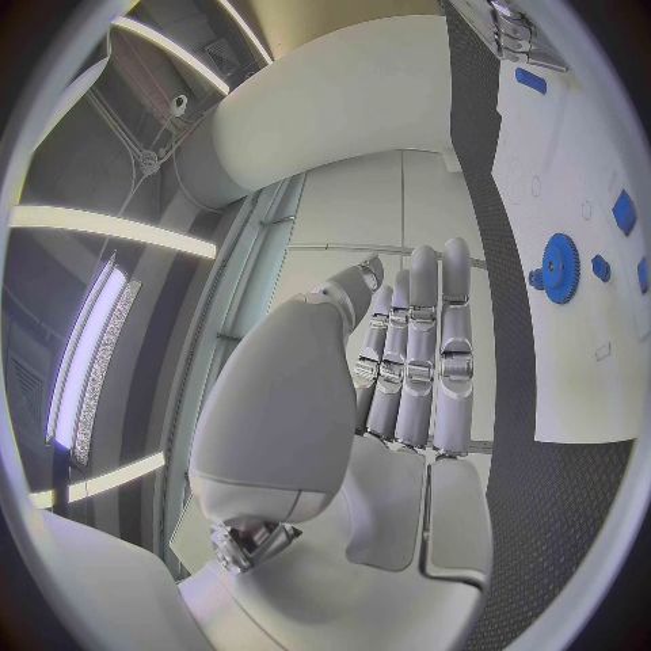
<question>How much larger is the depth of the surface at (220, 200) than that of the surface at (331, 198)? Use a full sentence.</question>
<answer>Depth-wise, the surface at (220, 200) exceeds the surface at (331, 198) by 29.7 centimetres.</answer>
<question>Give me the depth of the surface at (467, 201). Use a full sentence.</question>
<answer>From the viewpoint of this photo, the surface at (467, 201) is 96.3 centimetres away.</answer>
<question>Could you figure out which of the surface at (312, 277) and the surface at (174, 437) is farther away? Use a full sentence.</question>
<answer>Of the surface at (312, 277) and the surface at (174, 437), the one with the larger depth is the surface at (174, 437).</answer>
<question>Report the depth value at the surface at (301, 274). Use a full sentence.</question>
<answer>From the lens, the surface at (301, 274) is about 116.2 centimetres away.</answer>
